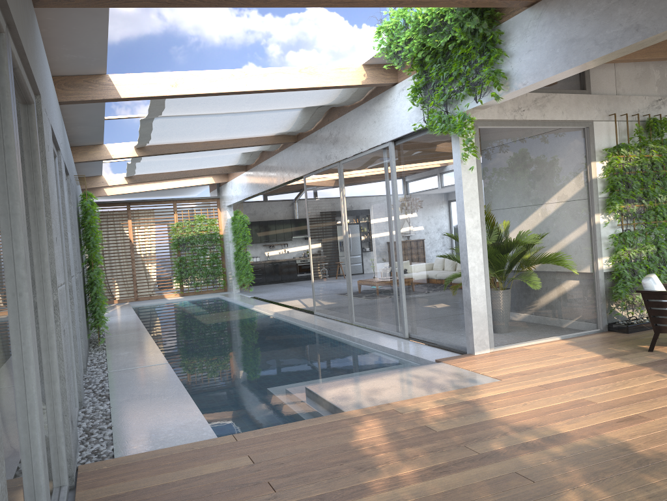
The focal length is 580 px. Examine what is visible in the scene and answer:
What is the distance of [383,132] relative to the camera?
26.5 ft

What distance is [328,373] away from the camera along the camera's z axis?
656cm

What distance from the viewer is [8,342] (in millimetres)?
2127

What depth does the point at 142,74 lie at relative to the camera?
6435 mm

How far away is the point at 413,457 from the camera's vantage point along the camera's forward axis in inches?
145

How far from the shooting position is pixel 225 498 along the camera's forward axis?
3.29 metres

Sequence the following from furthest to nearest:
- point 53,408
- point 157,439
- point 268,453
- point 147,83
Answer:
point 147,83, point 157,439, point 268,453, point 53,408

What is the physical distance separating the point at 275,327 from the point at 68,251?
5.38m

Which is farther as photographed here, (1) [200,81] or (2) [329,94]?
(2) [329,94]

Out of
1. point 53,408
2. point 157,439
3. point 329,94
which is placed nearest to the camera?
point 53,408

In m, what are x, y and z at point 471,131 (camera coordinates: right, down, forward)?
(1.41, -1.22, 5.93)

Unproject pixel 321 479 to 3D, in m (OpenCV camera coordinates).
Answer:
(-0.07, 1.37, 3.46)

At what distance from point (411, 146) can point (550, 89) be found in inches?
71.0

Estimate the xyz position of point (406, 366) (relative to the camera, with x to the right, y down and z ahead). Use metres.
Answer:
(0.84, 1.32, 6.61)

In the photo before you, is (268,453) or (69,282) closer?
(268,453)

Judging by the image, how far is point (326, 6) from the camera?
456cm

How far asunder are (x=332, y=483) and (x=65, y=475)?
1.68 meters

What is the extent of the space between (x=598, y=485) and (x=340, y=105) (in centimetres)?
716

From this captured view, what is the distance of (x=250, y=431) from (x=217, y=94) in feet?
13.4

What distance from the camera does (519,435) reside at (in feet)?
12.9

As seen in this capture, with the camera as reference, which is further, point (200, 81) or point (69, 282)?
point (200, 81)

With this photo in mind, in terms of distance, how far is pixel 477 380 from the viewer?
5437mm

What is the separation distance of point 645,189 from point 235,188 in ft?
38.4
